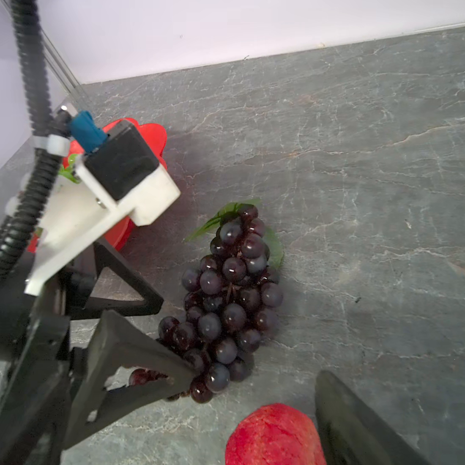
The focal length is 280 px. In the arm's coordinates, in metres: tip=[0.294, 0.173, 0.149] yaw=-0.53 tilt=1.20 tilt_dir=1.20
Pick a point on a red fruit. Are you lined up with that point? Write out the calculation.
Red fruit: at (275, 455)
Going straight down, the gripper lands at: (251, 424)
Offset right in the picture ≈ 0.012 m
Offset up in the picture ≈ -0.014 m
Picture right, in the arm's axes = (cos(yaw), sin(yaw)) = (cos(-0.53), sin(-0.53)) = (0.863, -0.506)
Picture up, in the arm's axes = (-sin(yaw), cos(yaw)) = (0.506, 0.863)
Move = offset right * picture right + offset up * picture up = 0.012 * (0.863, -0.506) + (-0.014) * (0.506, 0.863) = (0.003, -0.018) m
Target = tip + move = (0.294, 0.173) + (0.003, -0.018) = (0.297, 0.155) m
Length of the move = sqrt(0.003^2 + (-0.018)^2) = 0.018 m
Lined up (within 0.02 m)? 0.018 < 0.02, so yes
